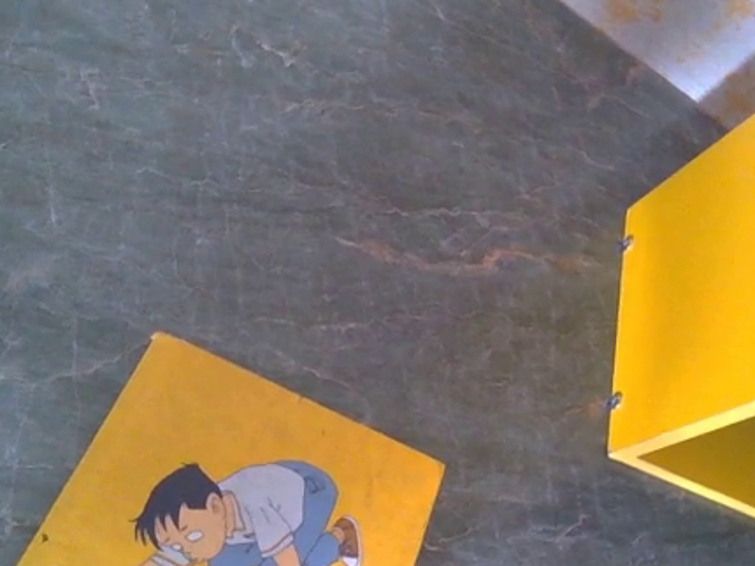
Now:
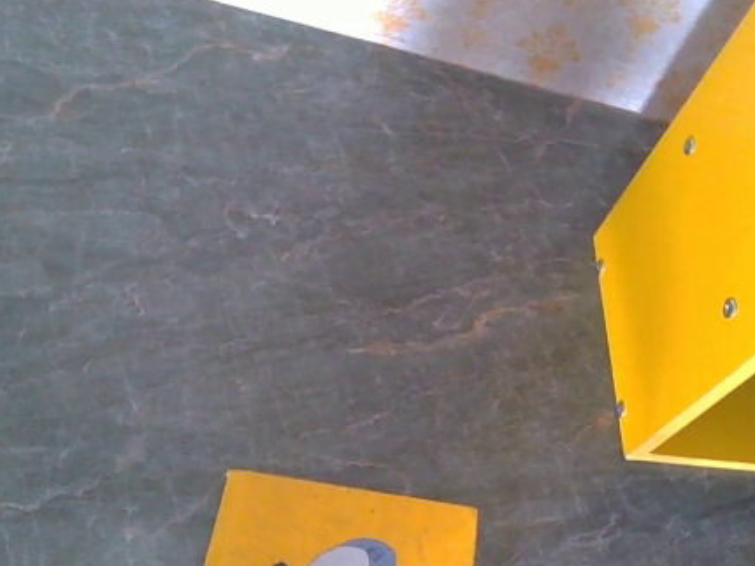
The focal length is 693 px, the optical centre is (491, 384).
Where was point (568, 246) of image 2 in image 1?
[598, 210]
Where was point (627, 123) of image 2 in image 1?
[683, 108]
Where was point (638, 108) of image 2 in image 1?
[698, 96]
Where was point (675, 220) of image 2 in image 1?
[742, 210]
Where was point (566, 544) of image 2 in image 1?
[526, 532]
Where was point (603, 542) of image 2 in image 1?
[565, 541]
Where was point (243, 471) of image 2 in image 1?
[174, 339]
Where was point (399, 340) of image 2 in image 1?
[398, 247]
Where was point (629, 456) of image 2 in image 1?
[613, 454]
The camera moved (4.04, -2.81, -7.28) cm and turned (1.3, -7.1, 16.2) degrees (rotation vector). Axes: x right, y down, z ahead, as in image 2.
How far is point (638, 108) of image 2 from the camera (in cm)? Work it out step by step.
In image 1: (698, 96)
Lens distortion: small
With the camera's turn undone = (698, 96) rotated by (-1.3, 7.1, -16.2) degrees = (701, 44)
Shift in y = 44 − 108 = -64 px
Pixels from centre = 44 − 384 = -340 px
Depth = (focal length × move down − pixels from centre × move ahead) / shift = (693 × (-2.81) − (-340) × (-7.28)) / (-64) = (-1947.33 − 2475.2) / (-64) = -4422.53 / (-64) = 69.1 cm
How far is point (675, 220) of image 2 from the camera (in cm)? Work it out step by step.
In image 1: (742, 210)
Lens distortion: small
With the camera's turn undone = (742, 210) rotated by (-1.3, 7.1, -16.2) degrees = (781, 140)
Shift in x = 781 − 675 = 106 px
Pixels from centre = 781 − 491 = 290 px
Depth = (focal length × move right − pixels from centre × move ahead) / shift = (693 × 4.04 − 290 × (-7.28)) / 106 = (2799.72 − (-2111.2)) / 106 = 4910.92 / 106 = 46.3 cm
